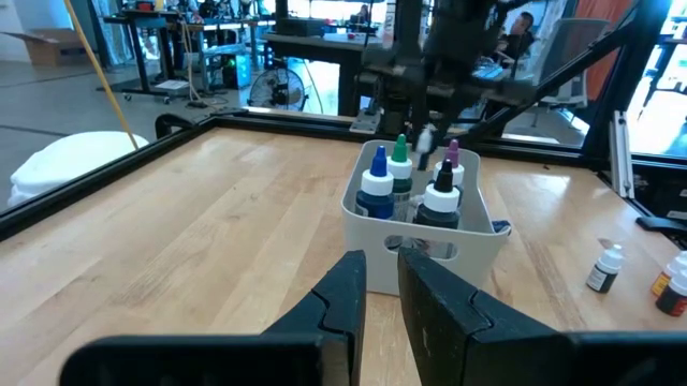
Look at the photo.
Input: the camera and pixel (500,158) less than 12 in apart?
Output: No.
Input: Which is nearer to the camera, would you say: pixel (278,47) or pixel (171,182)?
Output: Pixel (171,182).
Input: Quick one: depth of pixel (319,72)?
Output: Approximately 130.8 in.
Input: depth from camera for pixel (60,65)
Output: Approximately 179.7 in.
